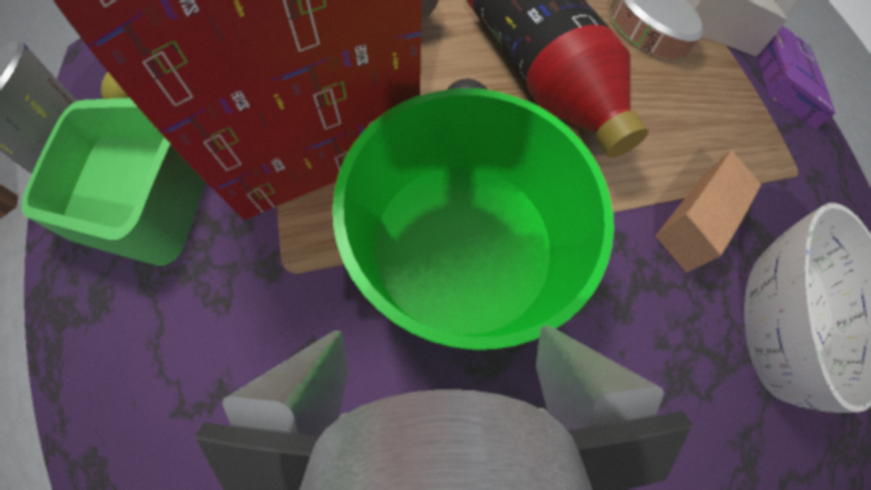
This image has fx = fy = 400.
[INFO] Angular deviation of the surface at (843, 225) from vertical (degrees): 3 deg
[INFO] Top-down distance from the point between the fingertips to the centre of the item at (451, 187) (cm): 6 centimetres
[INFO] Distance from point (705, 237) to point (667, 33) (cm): 18 centimetres
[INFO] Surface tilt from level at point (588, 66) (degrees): 44 deg
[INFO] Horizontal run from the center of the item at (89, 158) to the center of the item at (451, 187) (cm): 24 centimetres
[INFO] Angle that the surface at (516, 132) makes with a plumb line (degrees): 6 deg
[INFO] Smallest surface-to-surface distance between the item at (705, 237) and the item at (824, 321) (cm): 4 centimetres
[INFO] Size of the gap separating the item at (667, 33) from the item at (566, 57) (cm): 6 centimetres
